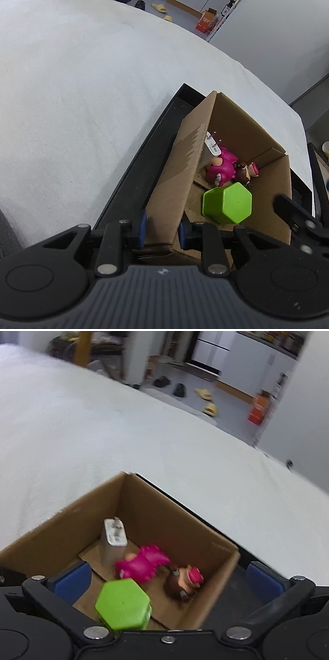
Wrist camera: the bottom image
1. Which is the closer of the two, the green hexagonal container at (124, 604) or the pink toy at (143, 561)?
The green hexagonal container
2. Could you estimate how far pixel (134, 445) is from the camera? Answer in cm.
49.8 centimeters
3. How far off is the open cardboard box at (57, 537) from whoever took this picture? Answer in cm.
22.5 centimeters
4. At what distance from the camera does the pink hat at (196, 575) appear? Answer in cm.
25.1 centimeters
